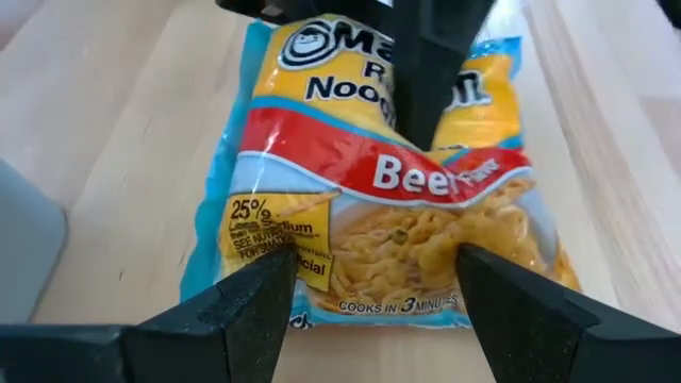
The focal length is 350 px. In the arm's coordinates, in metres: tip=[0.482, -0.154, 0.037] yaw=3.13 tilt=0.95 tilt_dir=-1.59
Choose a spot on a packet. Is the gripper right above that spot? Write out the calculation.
Packet: at (377, 203)
Going straight down, the gripper lands at: (375, 255)
Gap right in the picture: about -0.001 m
Gap up in the picture: about 0.007 m
Picture right, in the arm's axes = (cos(yaw), sin(yaw)) = (cos(3.13), sin(3.13)) = (-1.000, 0.012)
Picture up, in the arm's axes = (-sin(yaw), cos(yaw)) = (-0.012, -1.000)
Move = gap right * picture right + gap up * picture up = -0.001 * (-1.000, 0.012) + 0.007 * (-0.012, -1.000) = (0.001, -0.007) m
Target = tip + move = (0.482, -0.154) + (0.001, -0.007) = (0.483, -0.161) m
Length of the move = sqrt(0.001^2 + (-0.007)^2) = 0.007 m
Lined up (within 0.02 m)? 0.007 < 0.02, so yes
